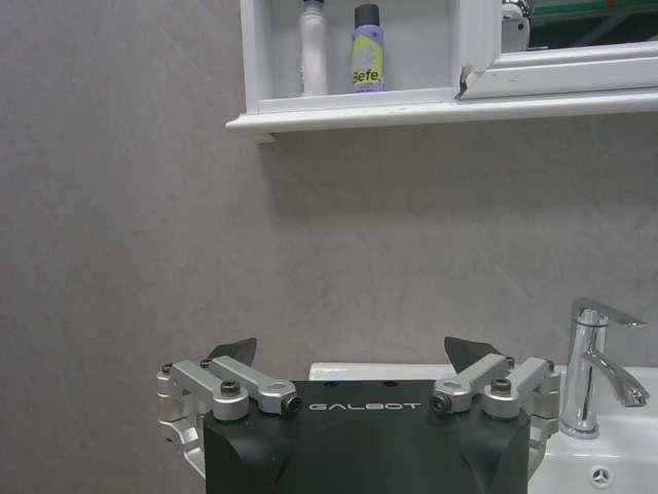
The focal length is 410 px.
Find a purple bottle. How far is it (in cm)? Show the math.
Location: (368, 35)
Edges: (353, 48), (384, 48)
Span in the image = 384 - 353 = 31 px
True span ≈ 4.1 cm
Distance = focal length × true span / span in the image = 410 × 4.1 / 31 = 54.2 cm
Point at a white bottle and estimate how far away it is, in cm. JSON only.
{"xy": [314, 30], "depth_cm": 55.4}
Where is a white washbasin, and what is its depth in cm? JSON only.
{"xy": [613, 463], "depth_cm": 52.3}
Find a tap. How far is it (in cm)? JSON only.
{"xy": [590, 362], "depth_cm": 52.7}
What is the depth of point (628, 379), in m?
0.458
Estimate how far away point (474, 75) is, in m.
0.486
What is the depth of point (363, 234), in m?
0.647
